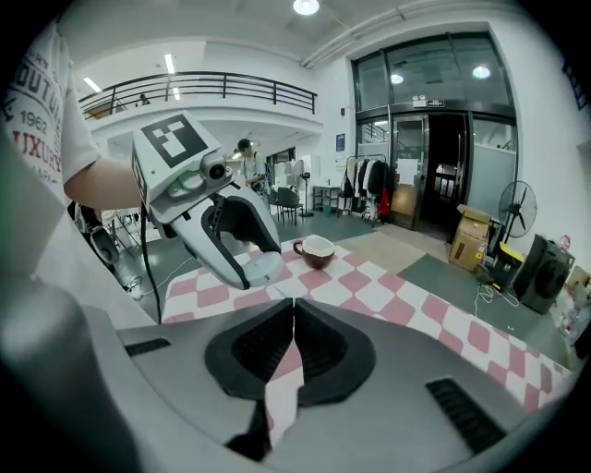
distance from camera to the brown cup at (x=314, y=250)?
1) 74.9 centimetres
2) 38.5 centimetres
2)
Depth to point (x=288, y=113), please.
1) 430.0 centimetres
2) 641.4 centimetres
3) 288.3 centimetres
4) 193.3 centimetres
3)
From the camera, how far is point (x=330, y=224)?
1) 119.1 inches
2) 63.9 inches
1)
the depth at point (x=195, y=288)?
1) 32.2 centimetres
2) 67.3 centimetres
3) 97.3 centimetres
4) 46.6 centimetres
1)
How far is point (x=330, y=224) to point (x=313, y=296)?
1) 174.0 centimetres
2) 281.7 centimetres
2)
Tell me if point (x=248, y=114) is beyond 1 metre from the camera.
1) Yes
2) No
1)
